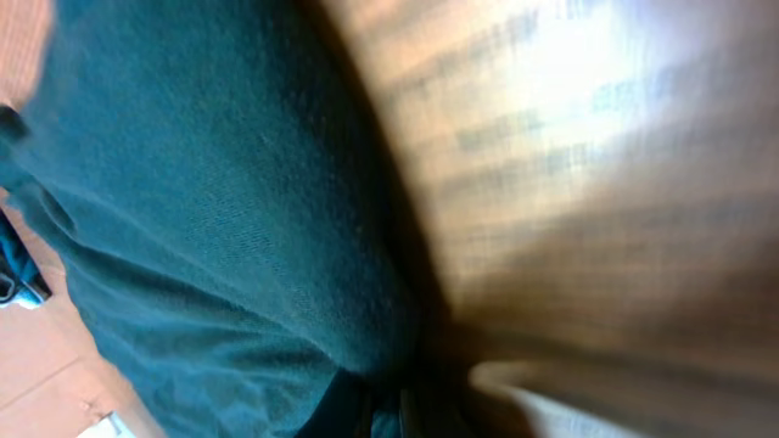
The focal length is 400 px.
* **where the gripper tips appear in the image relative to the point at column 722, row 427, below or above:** above
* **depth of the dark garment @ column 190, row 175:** 110 millimeters
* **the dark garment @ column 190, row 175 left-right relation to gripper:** left
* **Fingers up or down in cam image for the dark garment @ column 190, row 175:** up
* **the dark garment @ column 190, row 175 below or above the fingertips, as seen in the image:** above
